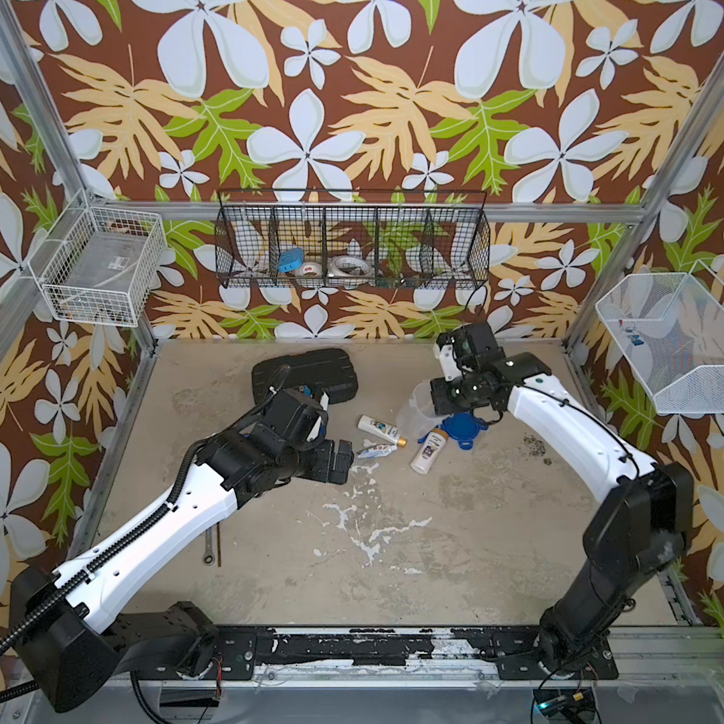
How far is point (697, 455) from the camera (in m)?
0.824
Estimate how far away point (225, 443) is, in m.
0.531
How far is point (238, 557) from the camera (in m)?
0.872
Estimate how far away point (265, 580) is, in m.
0.847
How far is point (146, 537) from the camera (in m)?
0.449
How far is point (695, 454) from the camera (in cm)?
83.1
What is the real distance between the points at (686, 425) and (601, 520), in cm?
53.4
